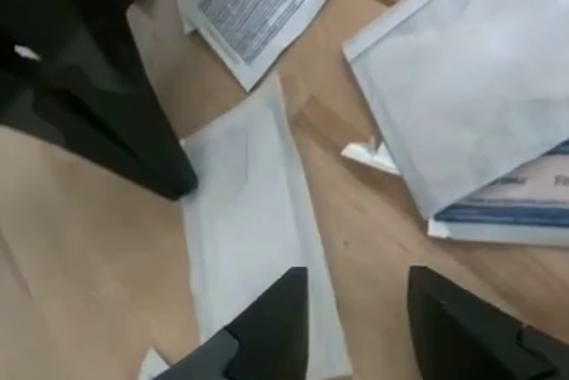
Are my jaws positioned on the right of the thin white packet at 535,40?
no
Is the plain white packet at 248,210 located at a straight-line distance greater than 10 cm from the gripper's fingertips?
no
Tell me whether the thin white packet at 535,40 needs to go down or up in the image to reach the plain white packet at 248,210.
down
